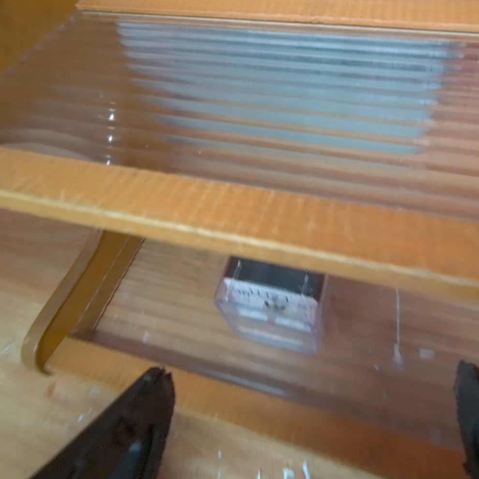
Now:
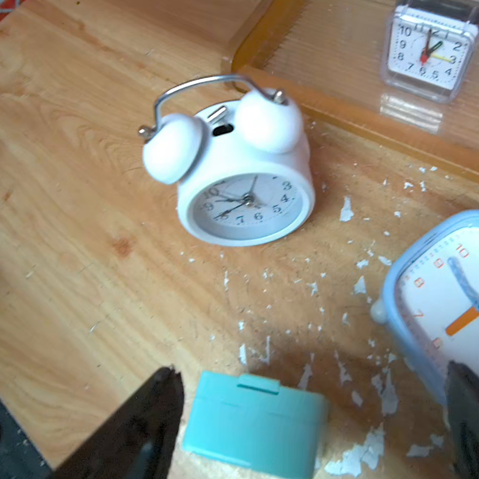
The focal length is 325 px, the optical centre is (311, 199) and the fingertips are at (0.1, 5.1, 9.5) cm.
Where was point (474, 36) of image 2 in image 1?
[316, 303]
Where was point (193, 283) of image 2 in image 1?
out of view
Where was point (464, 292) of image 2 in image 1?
out of view
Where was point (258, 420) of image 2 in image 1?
out of view
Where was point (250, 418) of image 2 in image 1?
out of view
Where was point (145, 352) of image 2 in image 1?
out of view
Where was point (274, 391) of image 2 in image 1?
out of view
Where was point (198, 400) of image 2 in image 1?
out of view
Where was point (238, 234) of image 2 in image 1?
out of view
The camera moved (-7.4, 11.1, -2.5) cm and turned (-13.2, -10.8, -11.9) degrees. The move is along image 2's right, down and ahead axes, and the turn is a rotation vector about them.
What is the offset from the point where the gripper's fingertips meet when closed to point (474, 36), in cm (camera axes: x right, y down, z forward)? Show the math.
Same point in image 1: (316, 303)
Lens distortion: small, but non-square pixels can throw off triangulation
Estimated depth ≈ 20.4 cm
Right of the camera ≈ 10.3 cm
Down from the camera ≈ -9.5 cm
Offset = (right, down, depth) − fingertips = (10.3, -9.5, 20.4) − (0.1, 5.1, 9.5) = (10.2, -14.6, 10.9) cm
If I closed now, would that point be between the fingertips? no
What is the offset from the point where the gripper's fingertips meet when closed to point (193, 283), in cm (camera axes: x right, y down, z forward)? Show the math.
Same point in image 1: out of view, so can't triangulate
Estimated depth ≈ 23.6 cm
Right of the camera ≈ -8.6 cm
Down from the camera ≈ 5.7 cm
Offset = (right, down, depth) − fingertips = (-8.6, 5.7, 23.6) − (0.1, 5.1, 9.5) = (-8.7, 0.6, 14.1) cm
If I closed now, would that point be between the fingertips? no
